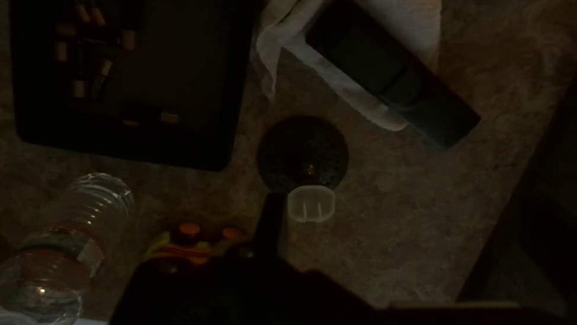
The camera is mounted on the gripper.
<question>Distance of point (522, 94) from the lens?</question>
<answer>around 429 millimeters</answer>
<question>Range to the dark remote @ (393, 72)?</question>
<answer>around 371 millimeters</answer>
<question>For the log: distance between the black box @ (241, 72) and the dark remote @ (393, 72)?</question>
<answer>around 130 millimeters</answer>
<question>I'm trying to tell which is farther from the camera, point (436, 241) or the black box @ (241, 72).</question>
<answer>point (436, 241)</answer>
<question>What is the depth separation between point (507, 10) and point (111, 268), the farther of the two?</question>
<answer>around 101 millimeters</answer>
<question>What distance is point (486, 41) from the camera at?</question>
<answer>around 404 millimeters</answer>
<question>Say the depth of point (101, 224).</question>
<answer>around 384 millimeters</answer>
